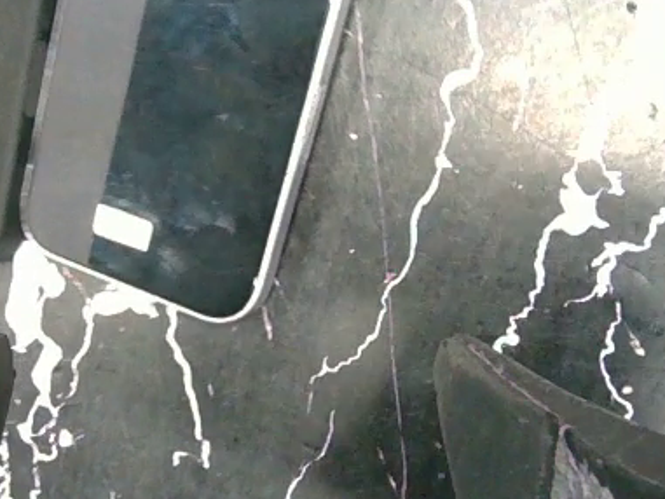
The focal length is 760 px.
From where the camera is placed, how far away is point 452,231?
165mm

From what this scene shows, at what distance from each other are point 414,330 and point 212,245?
50 mm

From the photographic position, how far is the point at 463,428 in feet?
0.437

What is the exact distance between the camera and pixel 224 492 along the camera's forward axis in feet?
0.610

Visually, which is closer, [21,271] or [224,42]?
[224,42]

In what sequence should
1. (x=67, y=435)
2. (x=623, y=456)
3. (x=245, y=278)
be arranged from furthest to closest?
(x=67, y=435) > (x=245, y=278) > (x=623, y=456)

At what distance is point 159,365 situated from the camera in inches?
7.43

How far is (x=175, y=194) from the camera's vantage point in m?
0.176

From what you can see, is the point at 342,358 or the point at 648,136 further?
the point at 342,358

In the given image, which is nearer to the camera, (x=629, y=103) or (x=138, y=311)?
(x=629, y=103)

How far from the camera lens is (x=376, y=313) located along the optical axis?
171 millimetres

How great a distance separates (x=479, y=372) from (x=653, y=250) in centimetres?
5.3

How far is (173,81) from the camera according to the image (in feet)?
0.570

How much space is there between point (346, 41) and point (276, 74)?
0.017m

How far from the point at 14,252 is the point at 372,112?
0.105m

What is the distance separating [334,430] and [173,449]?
44mm

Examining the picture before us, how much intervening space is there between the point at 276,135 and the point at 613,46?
0.228 feet

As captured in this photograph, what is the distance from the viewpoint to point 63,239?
188 mm

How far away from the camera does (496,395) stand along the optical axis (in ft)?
0.380

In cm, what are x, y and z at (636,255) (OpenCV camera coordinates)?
(5.9, 0.1, 15.5)

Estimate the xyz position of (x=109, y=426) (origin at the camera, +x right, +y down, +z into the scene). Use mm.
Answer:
(-59, 47, 195)

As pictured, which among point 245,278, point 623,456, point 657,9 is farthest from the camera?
point 245,278

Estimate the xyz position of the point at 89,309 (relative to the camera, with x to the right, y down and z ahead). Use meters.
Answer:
(-0.064, 0.016, 0.194)
